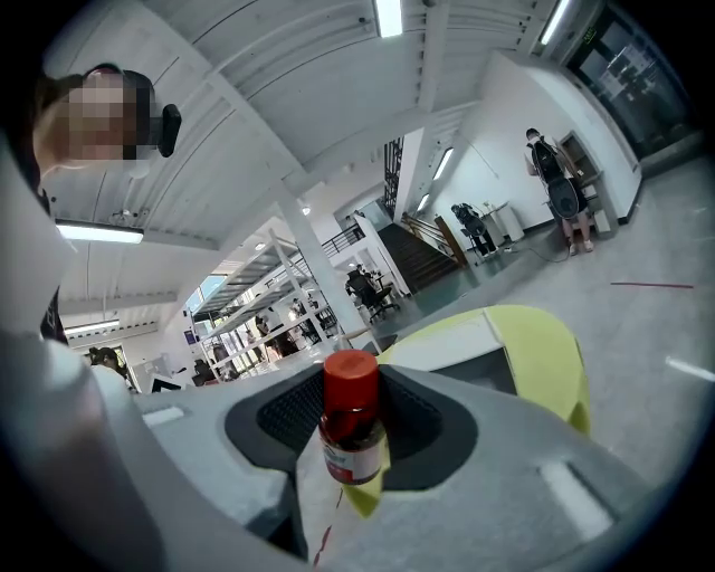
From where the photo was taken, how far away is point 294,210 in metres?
2.15

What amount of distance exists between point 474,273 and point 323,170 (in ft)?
9.19

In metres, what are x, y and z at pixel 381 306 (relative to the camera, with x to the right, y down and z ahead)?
(0.533, 0.488, 3.268)

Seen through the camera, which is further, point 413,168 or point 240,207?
point 413,168

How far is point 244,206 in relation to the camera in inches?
83.62

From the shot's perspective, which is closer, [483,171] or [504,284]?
[504,284]

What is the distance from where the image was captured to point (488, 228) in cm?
302.2

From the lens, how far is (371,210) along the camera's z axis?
548.8 centimetres

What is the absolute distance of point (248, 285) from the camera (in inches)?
90.73

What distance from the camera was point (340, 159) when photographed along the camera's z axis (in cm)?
200.2

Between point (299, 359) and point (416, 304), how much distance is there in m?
1.98

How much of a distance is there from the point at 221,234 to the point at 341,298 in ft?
7.51

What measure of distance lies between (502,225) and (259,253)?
4.35 meters

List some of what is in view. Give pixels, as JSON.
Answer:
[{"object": "small bottle", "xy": [352, 430]}]

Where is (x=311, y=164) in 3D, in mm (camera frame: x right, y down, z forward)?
(-597, -1621, 2029)

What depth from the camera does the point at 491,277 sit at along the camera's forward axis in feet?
6.01

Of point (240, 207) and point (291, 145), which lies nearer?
point (291, 145)

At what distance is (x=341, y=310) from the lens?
6.566ft
